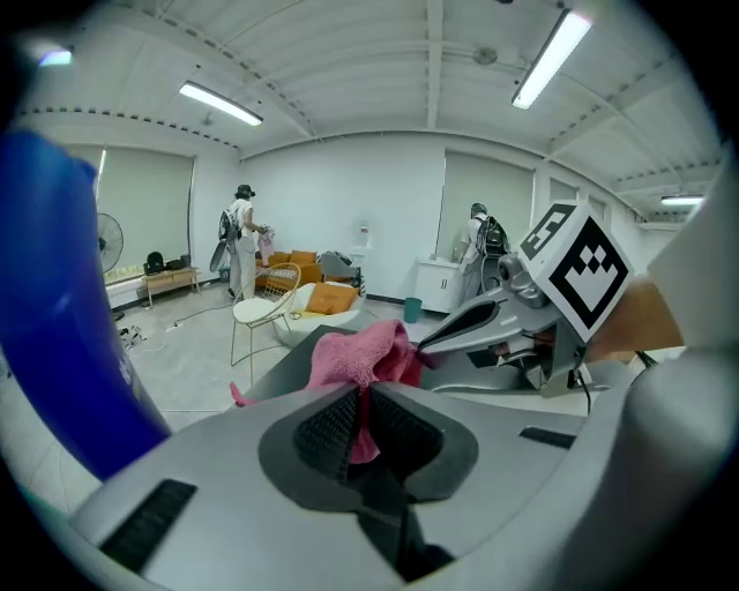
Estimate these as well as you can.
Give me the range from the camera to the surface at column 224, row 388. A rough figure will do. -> 92 centimeters
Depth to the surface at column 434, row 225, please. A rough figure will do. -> 254 centimeters
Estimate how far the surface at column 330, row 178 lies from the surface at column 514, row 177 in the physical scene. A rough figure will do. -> 315 centimeters
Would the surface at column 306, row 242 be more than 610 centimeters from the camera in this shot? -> nope
